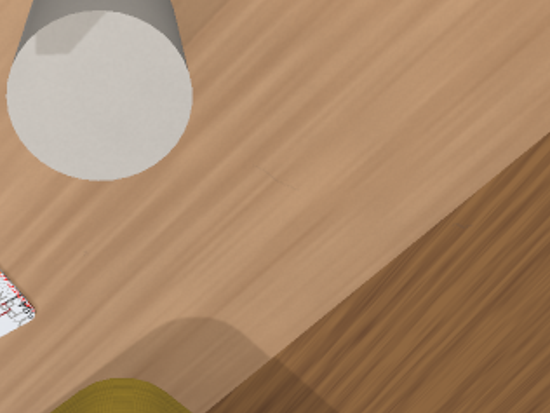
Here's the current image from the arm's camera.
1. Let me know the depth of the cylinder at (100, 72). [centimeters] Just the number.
13.2
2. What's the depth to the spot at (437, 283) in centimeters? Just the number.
22.5
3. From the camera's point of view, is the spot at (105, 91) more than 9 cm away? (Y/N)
Y
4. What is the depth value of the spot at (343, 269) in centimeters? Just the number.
21.6
